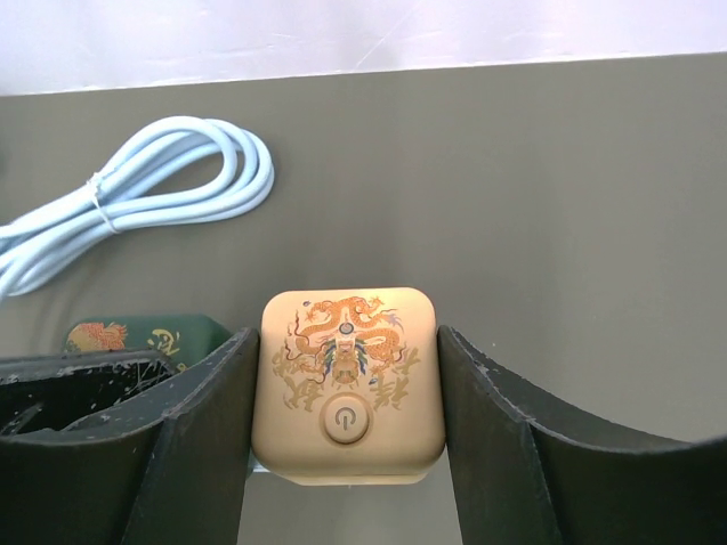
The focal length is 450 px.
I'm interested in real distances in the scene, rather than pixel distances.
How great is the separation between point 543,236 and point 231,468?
0.190 m

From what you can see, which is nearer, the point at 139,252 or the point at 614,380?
the point at 614,380

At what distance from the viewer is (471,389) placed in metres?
0.101

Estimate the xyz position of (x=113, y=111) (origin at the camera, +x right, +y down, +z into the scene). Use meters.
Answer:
(-0.164, -0.106, 0.291)

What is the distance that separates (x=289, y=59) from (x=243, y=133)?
66mm

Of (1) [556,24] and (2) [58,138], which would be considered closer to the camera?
(1) [556,24]

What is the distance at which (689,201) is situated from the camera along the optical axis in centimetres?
22.8

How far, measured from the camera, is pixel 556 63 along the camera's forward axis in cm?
26.2

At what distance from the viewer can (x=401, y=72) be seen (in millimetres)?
274

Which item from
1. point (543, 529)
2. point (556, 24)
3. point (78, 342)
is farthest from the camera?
point (556, 24)

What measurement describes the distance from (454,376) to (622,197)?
17.3 cm

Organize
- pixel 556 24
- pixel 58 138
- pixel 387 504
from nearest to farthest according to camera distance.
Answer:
1. pixel 387 504
2. pixel 556 24
3. pixel 58 138

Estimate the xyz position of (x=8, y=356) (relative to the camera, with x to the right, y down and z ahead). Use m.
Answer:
(-0.198, 0.047, 0.246)

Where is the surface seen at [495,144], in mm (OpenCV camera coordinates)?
(74, -72, 251)

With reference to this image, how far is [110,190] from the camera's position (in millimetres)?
237

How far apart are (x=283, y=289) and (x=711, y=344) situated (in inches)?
8.24

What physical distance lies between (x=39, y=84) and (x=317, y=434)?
31.9 cm

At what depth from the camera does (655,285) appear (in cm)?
21.7

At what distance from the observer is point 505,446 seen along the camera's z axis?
7.9cm

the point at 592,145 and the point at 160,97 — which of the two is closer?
the point at 592,145

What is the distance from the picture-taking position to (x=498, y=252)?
0.760 feet

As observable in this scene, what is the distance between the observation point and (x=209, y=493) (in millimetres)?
89
